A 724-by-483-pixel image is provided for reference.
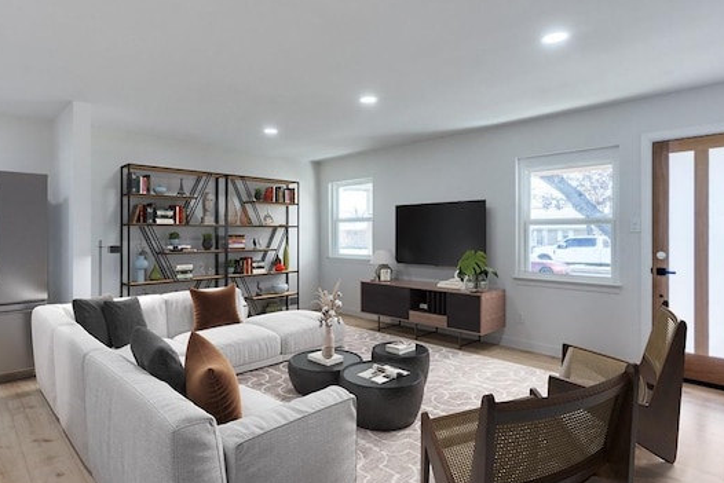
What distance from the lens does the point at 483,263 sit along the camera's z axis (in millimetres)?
4768

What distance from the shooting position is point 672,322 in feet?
7.94

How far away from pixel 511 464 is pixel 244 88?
331 centimetres

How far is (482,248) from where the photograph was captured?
4951 millimetres

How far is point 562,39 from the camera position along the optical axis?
8.78ft

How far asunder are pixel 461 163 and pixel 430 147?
1.76ft

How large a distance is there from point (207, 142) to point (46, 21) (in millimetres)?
3226

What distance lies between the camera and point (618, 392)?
1.41 m

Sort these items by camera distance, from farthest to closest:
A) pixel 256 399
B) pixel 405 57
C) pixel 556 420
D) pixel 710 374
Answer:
pixel 710 374
pixel 405 57
pixel 256 399
pixel 556 420

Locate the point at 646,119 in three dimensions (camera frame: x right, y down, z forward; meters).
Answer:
(2.53, -1.09, 3.84)

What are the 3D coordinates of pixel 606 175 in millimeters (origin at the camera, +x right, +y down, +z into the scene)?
(2376, -642, 4207)

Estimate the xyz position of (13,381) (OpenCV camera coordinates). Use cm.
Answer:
(-304, 123, 383)

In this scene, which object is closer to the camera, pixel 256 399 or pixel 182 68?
pixel 256 399

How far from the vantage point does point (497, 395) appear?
340cm

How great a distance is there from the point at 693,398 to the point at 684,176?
182cm

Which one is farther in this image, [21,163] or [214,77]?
[21,163]

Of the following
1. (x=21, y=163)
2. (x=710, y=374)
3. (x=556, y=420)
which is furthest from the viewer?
(x=21, y=163)

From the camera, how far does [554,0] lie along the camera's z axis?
2.22 meters

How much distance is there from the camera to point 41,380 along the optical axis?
3327 mm

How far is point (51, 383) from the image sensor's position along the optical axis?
3.00m

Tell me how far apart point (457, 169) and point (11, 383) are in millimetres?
4920

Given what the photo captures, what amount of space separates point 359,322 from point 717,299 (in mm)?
3987

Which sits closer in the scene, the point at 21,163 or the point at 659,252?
the point at 659,252
